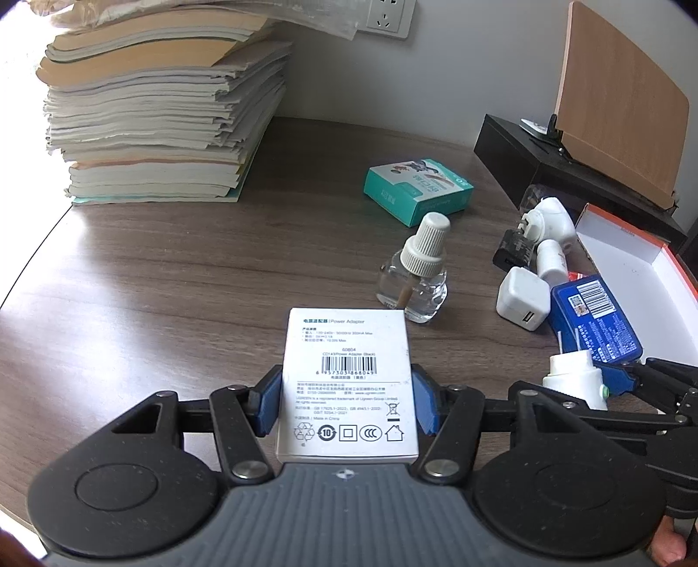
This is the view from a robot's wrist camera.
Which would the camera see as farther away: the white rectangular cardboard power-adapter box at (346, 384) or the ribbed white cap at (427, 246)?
ribbed white cap
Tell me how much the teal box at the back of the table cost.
Can't tell from the photo.
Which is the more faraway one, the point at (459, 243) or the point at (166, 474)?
point at (459, 243)
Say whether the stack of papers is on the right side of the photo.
No, the stack of papers is on the left side.
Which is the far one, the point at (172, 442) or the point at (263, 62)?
point at (263, 62)
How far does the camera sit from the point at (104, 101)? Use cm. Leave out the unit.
18.5
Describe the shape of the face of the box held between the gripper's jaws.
The face of the box is rectangular.
